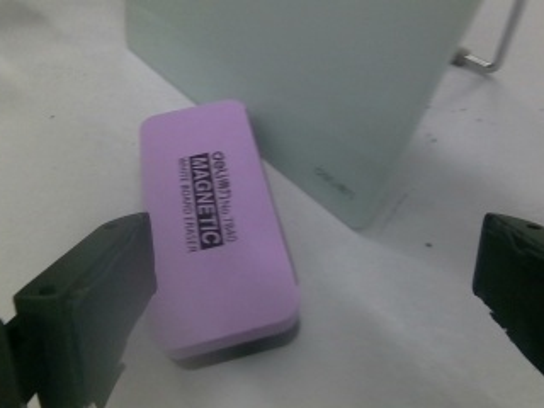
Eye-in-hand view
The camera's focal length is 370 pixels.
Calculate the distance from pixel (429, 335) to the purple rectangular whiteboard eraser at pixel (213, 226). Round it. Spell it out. nine centimetres
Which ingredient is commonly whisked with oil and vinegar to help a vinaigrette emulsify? Mustard.
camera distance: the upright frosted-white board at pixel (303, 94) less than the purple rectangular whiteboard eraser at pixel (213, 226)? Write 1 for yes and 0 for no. 0
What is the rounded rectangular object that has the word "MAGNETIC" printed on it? It is a magnetic whiteboard eraser.
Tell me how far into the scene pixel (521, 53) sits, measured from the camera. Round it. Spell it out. twenty-three centimetres
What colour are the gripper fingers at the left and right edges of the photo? Black.
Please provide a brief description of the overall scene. A purple magnetic whiteboard eraser rests on a pale surface beside an upright, pale grey-green board. A bent metal rod is visible behind the board at the upper right. The dark fingers of a gripper appear at the left and right edges of the view.
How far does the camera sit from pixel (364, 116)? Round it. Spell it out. fourteen centimetres
